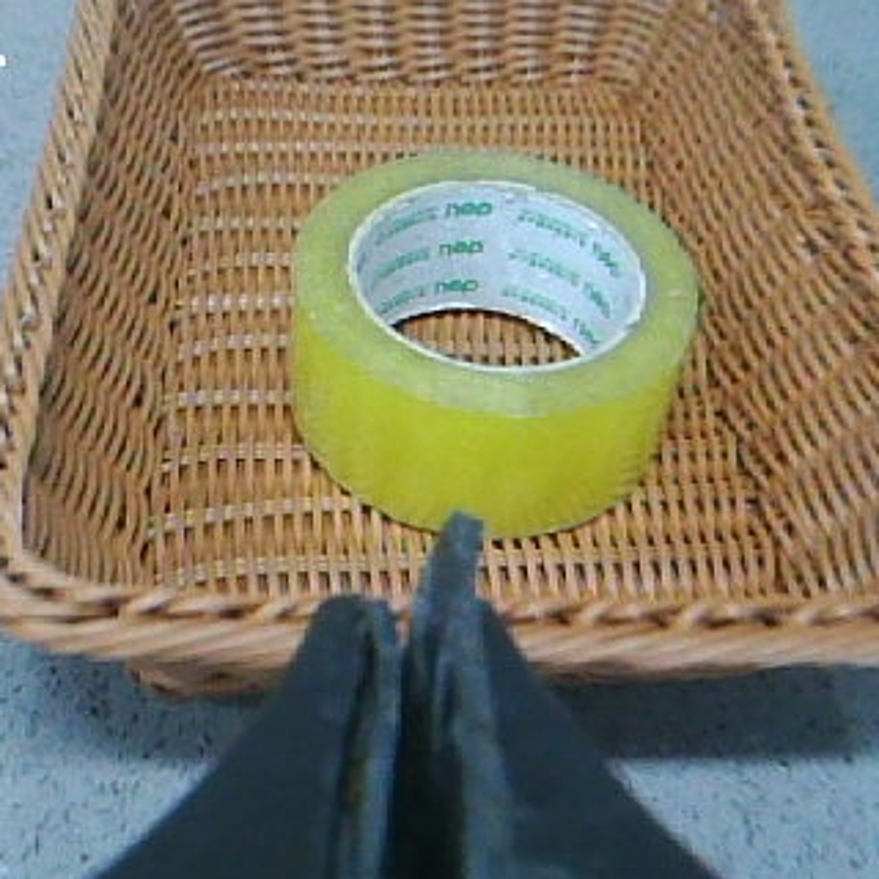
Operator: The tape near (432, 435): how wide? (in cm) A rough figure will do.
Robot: approx. 10 centimetres
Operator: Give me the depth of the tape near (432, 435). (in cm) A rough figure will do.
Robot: approx. 33 centimetres
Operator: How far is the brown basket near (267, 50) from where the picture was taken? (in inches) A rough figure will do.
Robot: approx. 21 inches
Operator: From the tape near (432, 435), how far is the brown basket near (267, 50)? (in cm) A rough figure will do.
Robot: approx. 25 centimetres
